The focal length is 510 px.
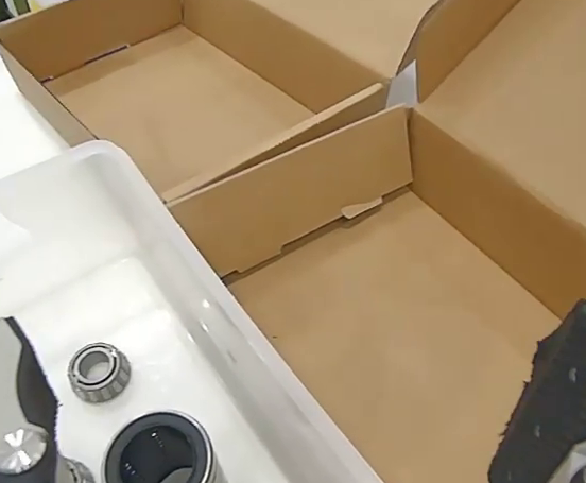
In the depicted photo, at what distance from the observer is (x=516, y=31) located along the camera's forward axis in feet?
1.192

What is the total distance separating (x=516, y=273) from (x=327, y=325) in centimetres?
14.1

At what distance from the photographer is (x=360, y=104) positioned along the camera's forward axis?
40.3cm

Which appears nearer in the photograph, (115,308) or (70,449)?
(70,449)

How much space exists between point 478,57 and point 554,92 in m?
0.063

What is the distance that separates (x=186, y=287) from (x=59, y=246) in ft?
0.366

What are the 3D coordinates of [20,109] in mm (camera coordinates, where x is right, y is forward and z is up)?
(-277, 522, 132)

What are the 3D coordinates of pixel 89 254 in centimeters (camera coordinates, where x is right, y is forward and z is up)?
(-15.1, 37.4, -1.0)

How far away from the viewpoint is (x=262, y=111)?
1.638ft

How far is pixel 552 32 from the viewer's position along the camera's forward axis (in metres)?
0.349

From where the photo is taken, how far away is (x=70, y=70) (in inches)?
21.88

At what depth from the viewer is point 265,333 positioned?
0.341m

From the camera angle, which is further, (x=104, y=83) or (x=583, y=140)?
(x=104, y=83)

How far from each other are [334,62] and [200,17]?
21.1 centimetres

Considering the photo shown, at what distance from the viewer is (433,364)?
322mm

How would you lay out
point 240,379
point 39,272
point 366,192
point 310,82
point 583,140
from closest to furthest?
point 240,379 < point 583,140 < point 39,272 < point 366,192 < point 310,82

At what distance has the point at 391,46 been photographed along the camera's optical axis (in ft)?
1.431

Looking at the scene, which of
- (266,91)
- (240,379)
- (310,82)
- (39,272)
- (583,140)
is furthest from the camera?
(266,91)

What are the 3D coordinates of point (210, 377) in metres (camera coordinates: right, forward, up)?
(-0.055, 0.321, -0.088)

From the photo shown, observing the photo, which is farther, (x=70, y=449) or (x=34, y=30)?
(x=34, y=30)

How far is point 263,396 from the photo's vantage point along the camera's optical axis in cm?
25.7

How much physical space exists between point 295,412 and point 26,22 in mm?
484

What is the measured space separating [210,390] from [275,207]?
13.3cm
